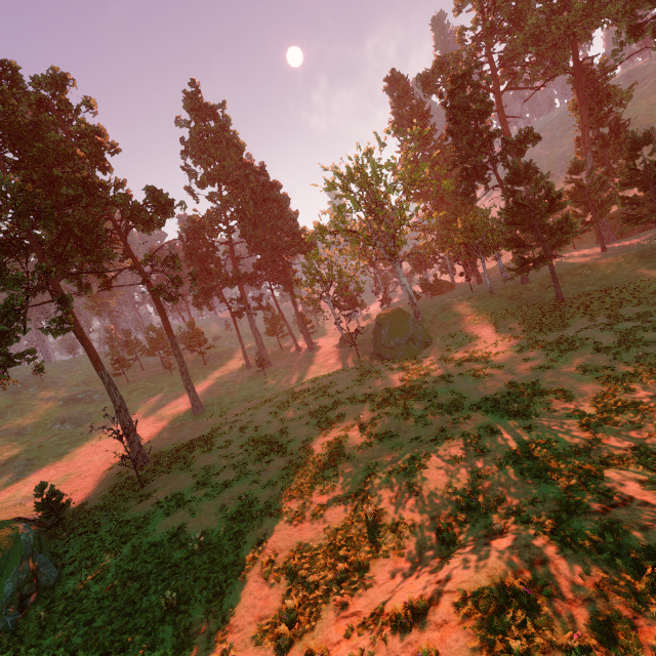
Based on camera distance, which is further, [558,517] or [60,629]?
[60,629]

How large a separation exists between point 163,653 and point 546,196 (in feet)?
127

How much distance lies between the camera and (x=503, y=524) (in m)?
10.3

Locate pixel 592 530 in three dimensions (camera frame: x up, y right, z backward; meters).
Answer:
(-5.48, 7.17, -8.88)

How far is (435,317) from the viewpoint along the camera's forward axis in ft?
133

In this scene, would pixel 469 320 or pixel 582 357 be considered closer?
pixel 582 357

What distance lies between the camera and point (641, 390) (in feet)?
52.8

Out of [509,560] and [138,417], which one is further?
[138,417]

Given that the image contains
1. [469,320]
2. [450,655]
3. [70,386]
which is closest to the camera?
[450,655]

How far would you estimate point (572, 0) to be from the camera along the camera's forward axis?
127 feet

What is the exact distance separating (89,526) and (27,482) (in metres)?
17.4

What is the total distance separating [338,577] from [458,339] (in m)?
27.6

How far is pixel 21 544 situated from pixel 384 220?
1594 inches

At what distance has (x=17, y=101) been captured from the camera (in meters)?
27.6

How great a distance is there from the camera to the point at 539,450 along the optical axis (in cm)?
1425

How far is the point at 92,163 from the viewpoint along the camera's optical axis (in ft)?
112

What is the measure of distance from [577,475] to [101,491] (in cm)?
3124

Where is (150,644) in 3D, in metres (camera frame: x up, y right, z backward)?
(-10.54, -5.93, -10.94)

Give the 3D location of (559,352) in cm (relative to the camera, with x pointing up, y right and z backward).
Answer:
(-173, 1658, -2353)

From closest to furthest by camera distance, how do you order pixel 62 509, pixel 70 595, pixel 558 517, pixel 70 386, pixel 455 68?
pixel 558 517 → pixel 70 595 → pixel 62 509 → pixel 455 68 → pixel 70 386

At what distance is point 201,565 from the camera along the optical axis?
45.4 feet

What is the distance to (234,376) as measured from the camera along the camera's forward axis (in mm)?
50188

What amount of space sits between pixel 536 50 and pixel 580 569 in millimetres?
54864
